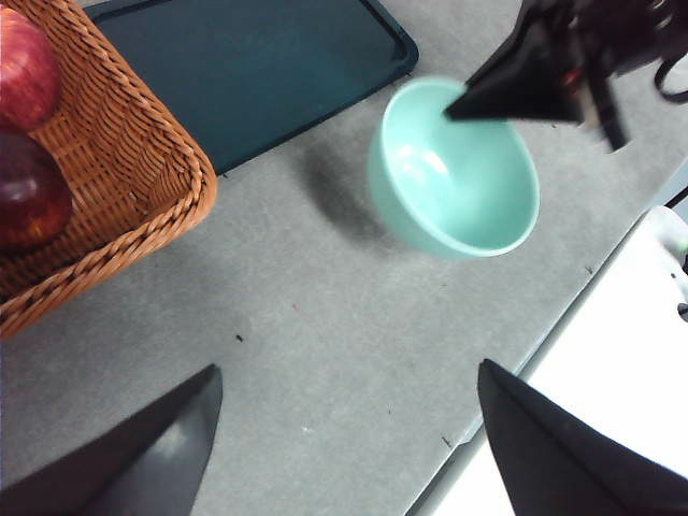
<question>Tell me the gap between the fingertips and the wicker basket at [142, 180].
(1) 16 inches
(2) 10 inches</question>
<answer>2</answer>
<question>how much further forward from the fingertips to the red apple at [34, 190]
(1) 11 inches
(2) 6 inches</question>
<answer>2</answer>
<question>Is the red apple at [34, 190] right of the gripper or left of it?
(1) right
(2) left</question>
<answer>2</answer>
